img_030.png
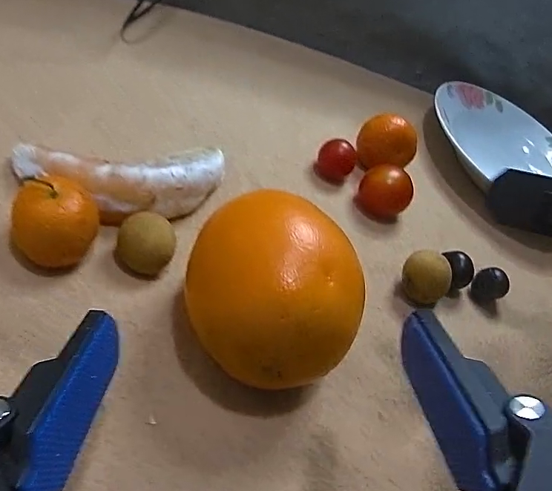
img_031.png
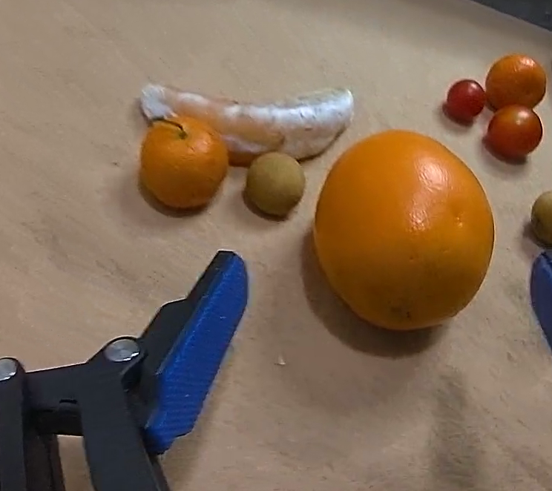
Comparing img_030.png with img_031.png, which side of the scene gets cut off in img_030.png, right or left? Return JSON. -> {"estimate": "left"}
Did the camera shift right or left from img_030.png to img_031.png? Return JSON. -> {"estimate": "left"}
